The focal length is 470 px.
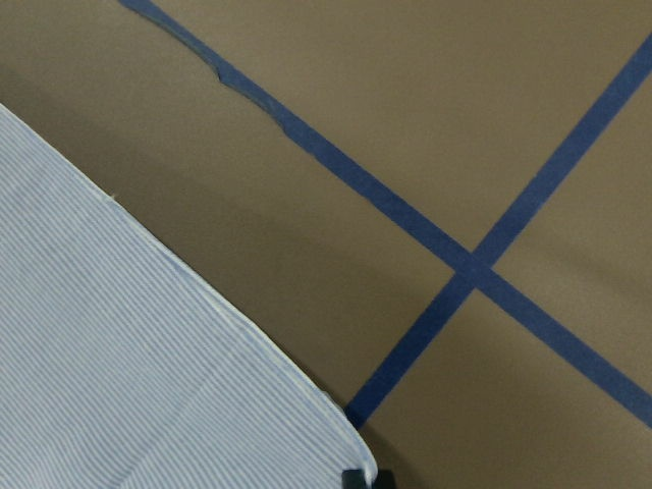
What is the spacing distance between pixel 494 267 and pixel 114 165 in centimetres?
18.0

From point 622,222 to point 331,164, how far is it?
12.3 centimetres

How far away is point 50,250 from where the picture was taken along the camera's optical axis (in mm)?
208

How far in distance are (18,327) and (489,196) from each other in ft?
0.702

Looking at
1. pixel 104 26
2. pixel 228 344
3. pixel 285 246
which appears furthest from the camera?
pixel 104 26

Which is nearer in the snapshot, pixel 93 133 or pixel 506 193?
pixel 506 193

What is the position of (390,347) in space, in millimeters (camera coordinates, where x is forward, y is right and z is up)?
(199, 27, -44)

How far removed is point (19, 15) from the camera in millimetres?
240

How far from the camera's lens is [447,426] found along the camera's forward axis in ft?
0.632

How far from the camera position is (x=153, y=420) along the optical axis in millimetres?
192

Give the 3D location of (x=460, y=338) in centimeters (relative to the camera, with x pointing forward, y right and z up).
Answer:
(19.5, 5.5, -4.0)

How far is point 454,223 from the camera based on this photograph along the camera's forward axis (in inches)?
7.88

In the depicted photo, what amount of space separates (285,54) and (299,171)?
5.6 centimetres

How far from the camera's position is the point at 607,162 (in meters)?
0.194

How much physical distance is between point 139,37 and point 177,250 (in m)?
0.107

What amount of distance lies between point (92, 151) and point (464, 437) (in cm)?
21.2

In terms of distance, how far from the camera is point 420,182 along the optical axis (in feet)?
0.669

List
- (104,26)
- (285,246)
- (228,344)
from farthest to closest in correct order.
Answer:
1. (104,26)
2. (285,246)
3. (228,344)

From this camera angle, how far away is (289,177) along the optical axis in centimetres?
21.2

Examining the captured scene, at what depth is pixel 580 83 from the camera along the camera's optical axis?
0.198 meters

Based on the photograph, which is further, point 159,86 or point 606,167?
point 159,86

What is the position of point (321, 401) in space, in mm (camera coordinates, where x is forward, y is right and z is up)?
(177, -2, -60)
